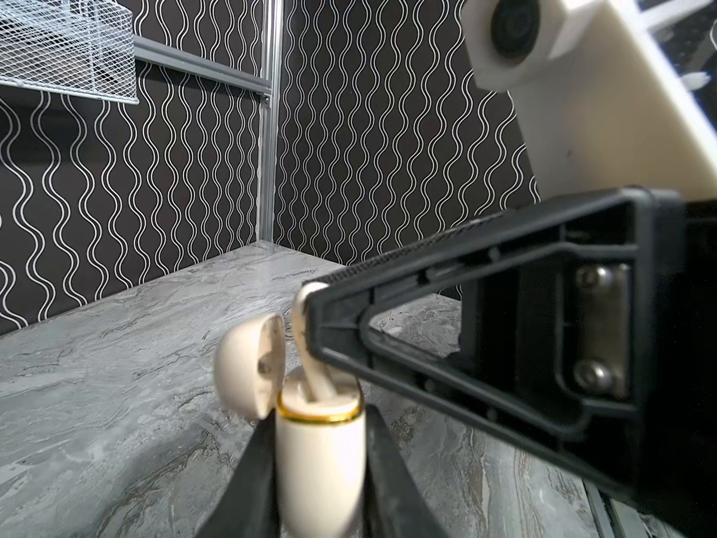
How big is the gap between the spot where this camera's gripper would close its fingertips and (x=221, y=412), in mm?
304

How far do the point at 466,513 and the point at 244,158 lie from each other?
2.622 feet

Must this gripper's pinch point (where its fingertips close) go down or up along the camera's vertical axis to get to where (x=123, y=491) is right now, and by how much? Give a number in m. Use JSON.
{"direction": "down", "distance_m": 0.136}

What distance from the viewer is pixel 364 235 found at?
2.649ft

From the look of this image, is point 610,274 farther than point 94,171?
No

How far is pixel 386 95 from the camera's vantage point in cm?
68.4

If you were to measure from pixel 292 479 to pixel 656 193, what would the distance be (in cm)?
9.9

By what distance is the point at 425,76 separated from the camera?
642 mm

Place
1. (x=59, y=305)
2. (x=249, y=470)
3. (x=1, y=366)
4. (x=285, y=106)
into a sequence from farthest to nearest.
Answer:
(x=285, y=106) → (x=59, y=305) → (x=1, y=366) → (x=249, y=470)

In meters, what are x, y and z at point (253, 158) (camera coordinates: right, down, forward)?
(-0.301, -0.295, 0.810)

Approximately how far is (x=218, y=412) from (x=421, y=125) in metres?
0.640

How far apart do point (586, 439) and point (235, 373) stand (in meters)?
0.085

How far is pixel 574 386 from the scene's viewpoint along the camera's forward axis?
0.265 ft

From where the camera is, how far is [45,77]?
27.7cm

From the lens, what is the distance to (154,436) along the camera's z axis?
0.982ft

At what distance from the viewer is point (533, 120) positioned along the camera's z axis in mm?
114

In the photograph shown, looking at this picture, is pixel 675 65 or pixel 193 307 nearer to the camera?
pixel 675 65

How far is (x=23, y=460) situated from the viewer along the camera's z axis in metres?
0.252

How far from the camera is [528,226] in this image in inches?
2.94

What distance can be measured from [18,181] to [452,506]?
66.2cm

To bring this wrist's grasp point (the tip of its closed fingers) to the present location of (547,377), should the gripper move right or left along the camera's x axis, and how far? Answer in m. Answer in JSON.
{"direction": "right", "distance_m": 0.060}

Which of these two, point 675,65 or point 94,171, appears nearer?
point 675,65

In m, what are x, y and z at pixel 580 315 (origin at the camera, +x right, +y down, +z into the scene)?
(0.054, 0.010, 0.082)

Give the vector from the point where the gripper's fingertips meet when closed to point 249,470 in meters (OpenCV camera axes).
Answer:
(-0.013, -0.003, -0.028)

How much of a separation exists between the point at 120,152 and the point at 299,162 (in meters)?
0.434

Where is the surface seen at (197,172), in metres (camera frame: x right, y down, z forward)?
(-0.376, -0.211, 0.652)

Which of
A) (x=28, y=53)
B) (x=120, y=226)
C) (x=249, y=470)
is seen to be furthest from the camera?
(x=120, y=226)
